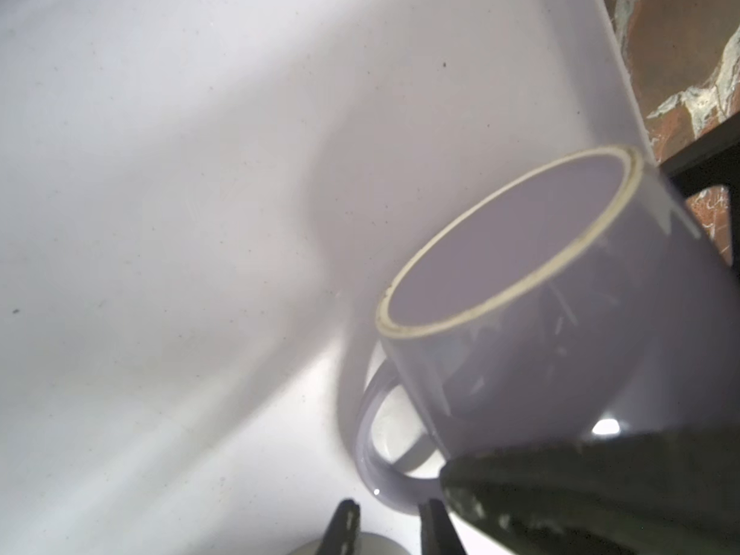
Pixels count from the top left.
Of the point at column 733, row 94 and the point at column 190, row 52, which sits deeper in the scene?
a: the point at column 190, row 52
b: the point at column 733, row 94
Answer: b
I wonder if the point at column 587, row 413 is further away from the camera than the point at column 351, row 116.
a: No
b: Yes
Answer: a
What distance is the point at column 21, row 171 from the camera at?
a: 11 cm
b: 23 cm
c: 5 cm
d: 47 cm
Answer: a
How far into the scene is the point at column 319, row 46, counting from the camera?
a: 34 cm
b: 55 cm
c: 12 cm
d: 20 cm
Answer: c
